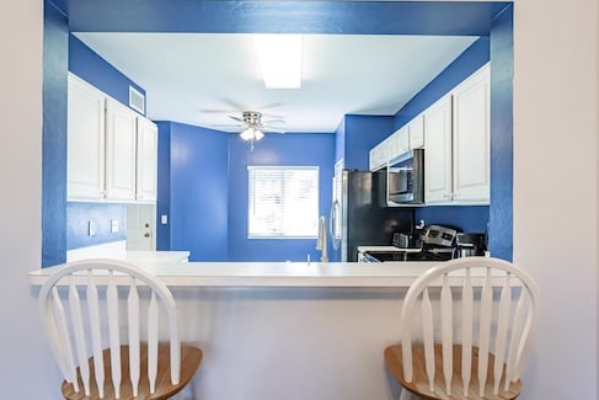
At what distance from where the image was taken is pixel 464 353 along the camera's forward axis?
3.43ft

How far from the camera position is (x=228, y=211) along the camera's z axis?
5.52 m

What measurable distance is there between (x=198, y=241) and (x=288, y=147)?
202cm

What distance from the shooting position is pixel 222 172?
545cm

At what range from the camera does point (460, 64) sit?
8.75ft

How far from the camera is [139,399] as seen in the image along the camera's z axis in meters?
1.02

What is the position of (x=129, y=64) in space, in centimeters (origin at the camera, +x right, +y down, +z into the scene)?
(-136, -108, 285)

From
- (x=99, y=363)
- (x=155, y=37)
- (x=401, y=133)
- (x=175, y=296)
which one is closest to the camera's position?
(x=99, y=363)

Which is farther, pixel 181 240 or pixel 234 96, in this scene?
pixel 181 240

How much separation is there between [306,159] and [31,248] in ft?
14.7

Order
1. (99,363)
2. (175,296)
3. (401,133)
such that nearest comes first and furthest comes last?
1. (99,363)
2. (175,296)
3. (401,133)

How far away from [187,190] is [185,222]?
0.46 metres

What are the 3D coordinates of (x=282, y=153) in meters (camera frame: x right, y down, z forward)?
(-0.28, -0.73, 5.63)

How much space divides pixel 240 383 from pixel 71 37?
2421 mm

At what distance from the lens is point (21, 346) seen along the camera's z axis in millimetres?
1385

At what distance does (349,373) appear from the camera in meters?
1.40

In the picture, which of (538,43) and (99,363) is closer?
(99,363)

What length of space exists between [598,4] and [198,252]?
15.5 ft

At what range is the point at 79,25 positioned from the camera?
1.61 m

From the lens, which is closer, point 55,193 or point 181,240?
point 55,193

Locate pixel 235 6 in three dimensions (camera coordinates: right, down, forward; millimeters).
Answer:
(-266, -796, 1490)

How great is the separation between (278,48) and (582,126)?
1743 millimetres

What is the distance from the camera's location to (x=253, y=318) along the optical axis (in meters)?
1.41
